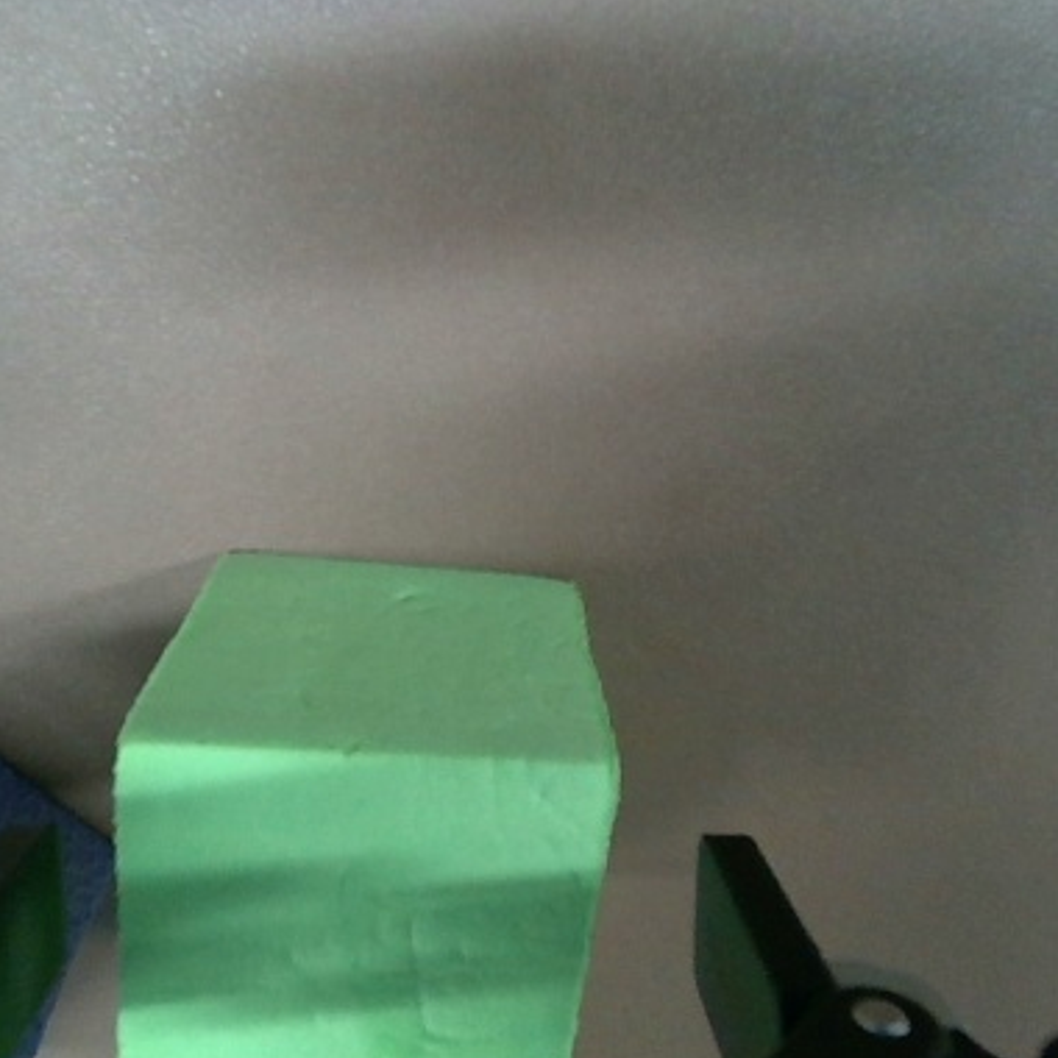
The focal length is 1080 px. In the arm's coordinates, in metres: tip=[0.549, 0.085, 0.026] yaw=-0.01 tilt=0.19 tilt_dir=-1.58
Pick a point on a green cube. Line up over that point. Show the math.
Green cube: at (368, 845)
Going straight down, the gripper lands at: (380, 887)
Offset right in the picture ≈ 0.001 m
Offset up in the picture ≈ 0.027 m
Picture right, in the arm's axes = (cos(yaw), sin(yaw)) = (cos(-0.01), sin(-0.01)) = (1.000, -0.010)
Picture up, in the arm's axes = (-sin(yaw), cos(yaw)) = (0.010, 1.000)
Move = offset right × picture right + offset up × picture up = 0.001 × (1.000, -0.010) + 0.027 × (0.010, 1.000) = (0.001, 0.027) m
Target = tip + move = (0.549, 0.085) + (0.001, 0.027) = (0.550, 0.112) m
Length of the move = √(0.001² + 0.027²) = 0.027 m
Lined up already (within 0.02 m)? 0.027 ≥ 0.02, so no
